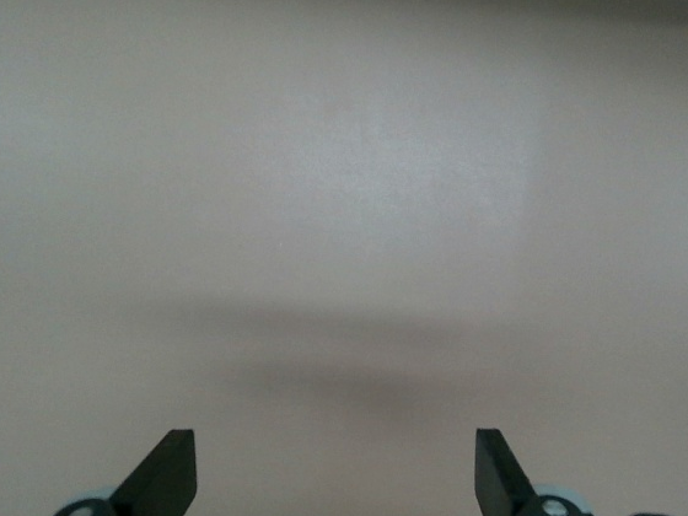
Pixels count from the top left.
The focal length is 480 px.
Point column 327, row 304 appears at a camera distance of 21.8 inches.
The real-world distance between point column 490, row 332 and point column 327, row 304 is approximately 7.6 inches.
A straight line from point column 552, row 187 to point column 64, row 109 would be 22.2 inches long.
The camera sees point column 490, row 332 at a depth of 21.6 inches.
